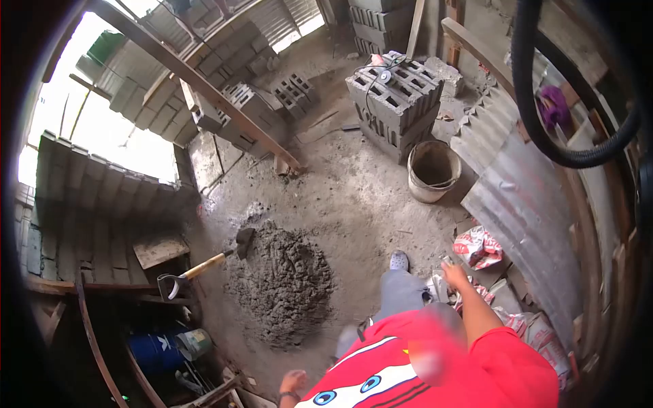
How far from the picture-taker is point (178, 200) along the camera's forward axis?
1.84 metres

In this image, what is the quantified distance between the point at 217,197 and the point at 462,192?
2119 mm

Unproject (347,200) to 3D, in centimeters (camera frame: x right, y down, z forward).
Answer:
(10.2, -2.9, 149.1)

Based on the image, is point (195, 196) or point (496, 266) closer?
point (496, 266)

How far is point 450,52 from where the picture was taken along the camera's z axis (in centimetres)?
124.3

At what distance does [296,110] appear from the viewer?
5.729 feet

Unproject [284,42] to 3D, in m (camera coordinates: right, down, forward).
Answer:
(-0.844, -2.836, 2.772)

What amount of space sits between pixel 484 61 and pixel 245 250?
5.569ft

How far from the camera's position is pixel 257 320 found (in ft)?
4.28

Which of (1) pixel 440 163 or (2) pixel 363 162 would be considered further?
(2) pixel 363 162

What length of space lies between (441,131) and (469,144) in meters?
0.70

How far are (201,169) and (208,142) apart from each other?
34.6cm

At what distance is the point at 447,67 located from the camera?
1.27m

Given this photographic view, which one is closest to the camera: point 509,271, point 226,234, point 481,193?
point 481,193

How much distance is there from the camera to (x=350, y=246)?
1.45 metres

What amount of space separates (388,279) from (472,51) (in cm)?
88.8

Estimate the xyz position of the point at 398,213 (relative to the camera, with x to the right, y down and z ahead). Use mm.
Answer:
(445, 58, 1373)

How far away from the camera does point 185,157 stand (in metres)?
2.12

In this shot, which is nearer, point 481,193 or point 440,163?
point 481,193

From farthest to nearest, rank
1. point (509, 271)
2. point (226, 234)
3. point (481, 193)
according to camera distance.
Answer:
1. point (226, 234)
2. point (509, 271)
3. point (481, 193)

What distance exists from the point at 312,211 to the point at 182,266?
144.1cm

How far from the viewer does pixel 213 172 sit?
6.317ft

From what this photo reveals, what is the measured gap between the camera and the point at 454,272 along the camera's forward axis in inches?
22.92
